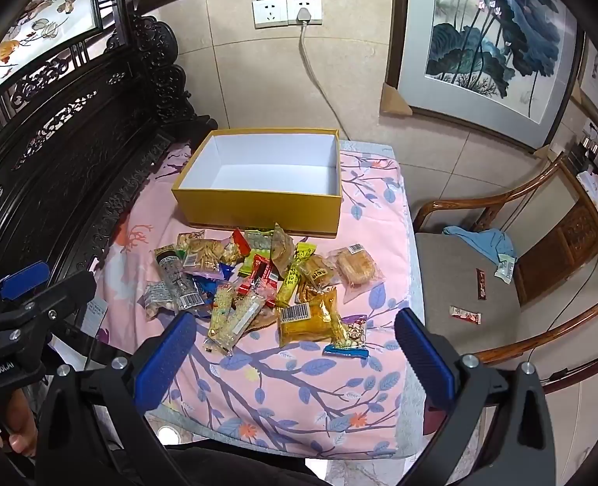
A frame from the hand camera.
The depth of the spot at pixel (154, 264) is 456 millimeters.
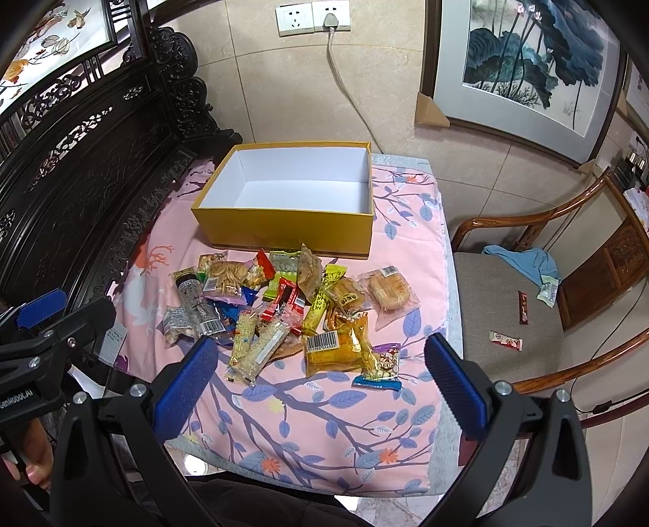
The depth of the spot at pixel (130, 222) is 457 millimeters.
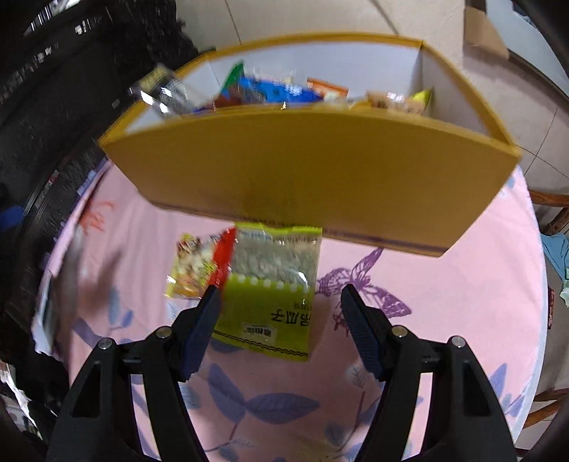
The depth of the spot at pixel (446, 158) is 74 millimeters.
